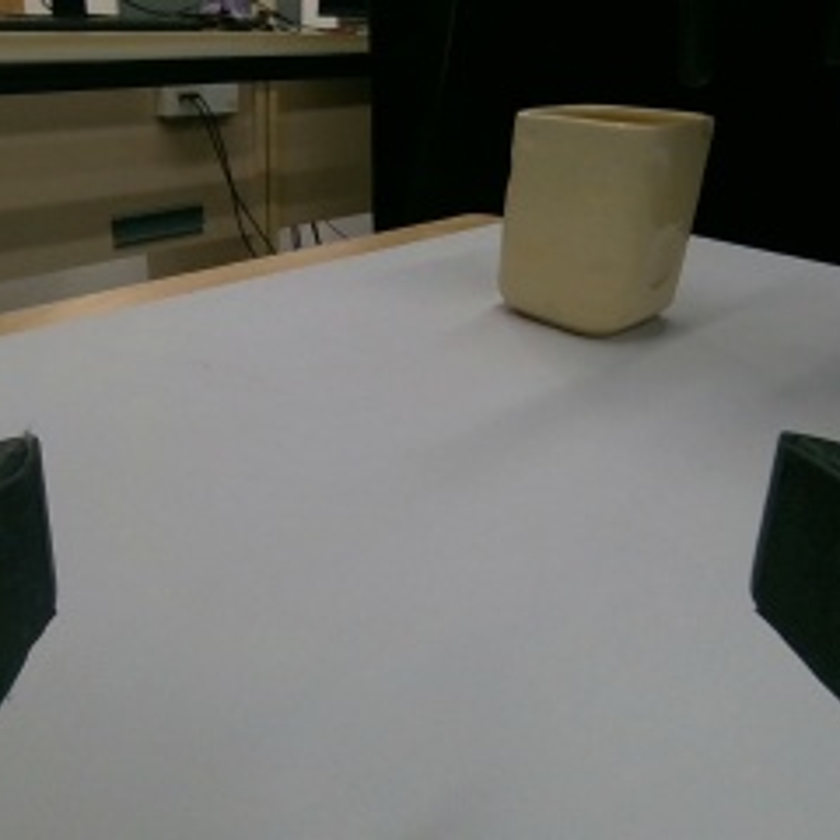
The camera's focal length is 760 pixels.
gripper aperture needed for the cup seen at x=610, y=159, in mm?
approximately 97 millimetres
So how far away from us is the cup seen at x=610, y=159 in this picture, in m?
approximately 0.366 metres
